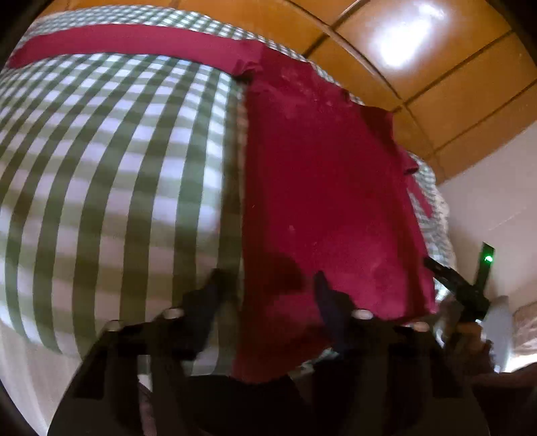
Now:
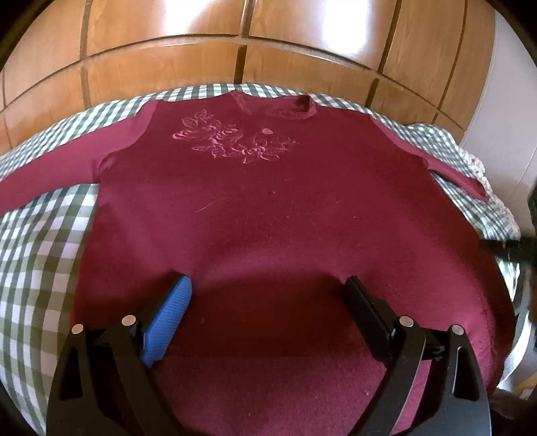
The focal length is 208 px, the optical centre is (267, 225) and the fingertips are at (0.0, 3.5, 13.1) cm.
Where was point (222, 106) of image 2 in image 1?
[302, 71]
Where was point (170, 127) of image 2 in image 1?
[276, 67]
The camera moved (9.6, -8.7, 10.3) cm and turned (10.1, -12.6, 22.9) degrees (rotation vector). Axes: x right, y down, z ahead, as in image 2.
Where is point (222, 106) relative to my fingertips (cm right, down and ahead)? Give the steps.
Same point in image 1: (302, 71)
Lens distortion: noticeable, but triangulation still works here
Corrected for the turn = (302, 71) rotated by (-10.1, 12.6, -22.9) degrees = (291, 108)
Parallax in x = 291 - 222 = 69 px
Pixels from centre = 291 - 267 = 24 px
Depth = (focal length * move right - pixels from centre * move ahead) / parallax = (208 * 9.6 - 24 * 10.3) / 69 = (1996.8 - 247.2) / 69 = 1749.6 / 69 = 25.4 cm
Right of the camera ~ -6.3 cm
Down from the camera ~ -16.8 cm
From the fingertips = (right, down, depth) - fingertips = (-6.3, -16.8, 25.4) - (0.0, 3.5, 13.1) = (-6.3, -20.3, 12.3) cm
Between the fingers? no
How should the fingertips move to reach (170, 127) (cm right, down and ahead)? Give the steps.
Same point in image 1: (276, 67)
Lens distortion: noticeable, but triangulation still works here
Corrected for the turn = (276, 67) rotated by (-10.1, 12.6, -22.9) degrees = (268, 117)
Parallax in x = 268 - 170 = 98 px
Pixels from centre = 268 - 267 = 1 px
Depth = (focal length * move right - pixels from centre * move ahead) / parallax = (208 * 9.6 - 1 * 10.3) / 98 = (1996.8 - 10.3) / 98 = 1986.5 / 98 = 20.3 cm
Right of the camera ~ -11.2 cm
Down from the camera ~ -11.4 cm
From the fingertips = (right, down, depth) - fingertips = (-11.2, -11.4, 20.3) - (0.0, 3.5, 13.1) = (-11.2, -14.9, 7.2) cm
Between the fingers? no
